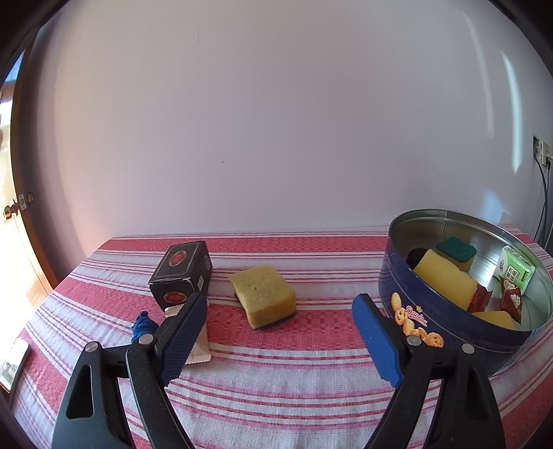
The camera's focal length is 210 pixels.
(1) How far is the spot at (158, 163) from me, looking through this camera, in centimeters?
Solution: Its depth is about 35.5 cm.
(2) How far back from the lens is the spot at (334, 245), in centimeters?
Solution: I'd say 33.7 cm.
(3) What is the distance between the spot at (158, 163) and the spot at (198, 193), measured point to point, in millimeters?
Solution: About 110 mm.
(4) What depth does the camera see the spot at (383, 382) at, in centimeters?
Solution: Estimated at 12.9 cm.
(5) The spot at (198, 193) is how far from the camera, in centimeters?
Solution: Roughly 38.2 cm.
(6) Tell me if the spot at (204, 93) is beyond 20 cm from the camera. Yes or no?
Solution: yes
